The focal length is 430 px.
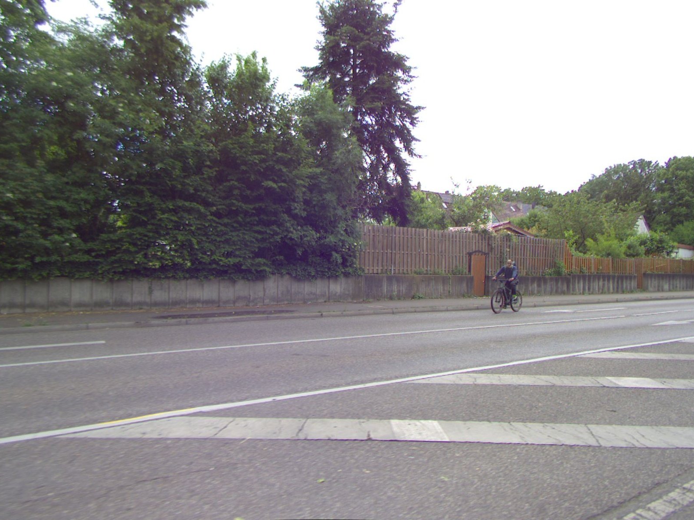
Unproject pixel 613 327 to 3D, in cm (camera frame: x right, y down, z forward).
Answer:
(642, 157, 1065)

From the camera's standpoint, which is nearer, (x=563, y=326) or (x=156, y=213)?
(x=563, y=326)

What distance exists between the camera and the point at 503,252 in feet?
68.2

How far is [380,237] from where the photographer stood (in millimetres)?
16714

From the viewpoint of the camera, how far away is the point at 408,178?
17865mm

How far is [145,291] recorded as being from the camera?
11.9 meters

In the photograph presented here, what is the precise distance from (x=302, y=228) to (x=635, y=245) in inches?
1287

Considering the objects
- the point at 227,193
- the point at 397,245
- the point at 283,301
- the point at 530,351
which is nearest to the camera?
the point at 530,351

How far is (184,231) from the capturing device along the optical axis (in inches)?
470

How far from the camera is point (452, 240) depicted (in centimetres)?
1894

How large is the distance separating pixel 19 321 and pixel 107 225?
505 centimetres

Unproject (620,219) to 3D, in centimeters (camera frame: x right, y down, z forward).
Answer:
(1861, -268, 3015)

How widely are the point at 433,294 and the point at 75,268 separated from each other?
1283 cm

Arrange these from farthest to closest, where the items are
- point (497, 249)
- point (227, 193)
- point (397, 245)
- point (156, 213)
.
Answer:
point (497, 249) → point (397, 245) → point (227, 193) → point (156, 213)

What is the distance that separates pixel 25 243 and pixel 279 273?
22.9 feet

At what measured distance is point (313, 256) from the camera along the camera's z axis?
14737 mm

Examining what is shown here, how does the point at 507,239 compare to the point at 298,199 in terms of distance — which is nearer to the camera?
the point at 298,199

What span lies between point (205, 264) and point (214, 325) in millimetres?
3890

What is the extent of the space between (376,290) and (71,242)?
33.6 ft

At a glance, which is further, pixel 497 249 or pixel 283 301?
pixel 497 249

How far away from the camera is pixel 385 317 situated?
11167 mm

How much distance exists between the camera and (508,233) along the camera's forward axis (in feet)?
68.3

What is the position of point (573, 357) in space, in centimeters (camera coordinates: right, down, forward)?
(354, 148, 688)
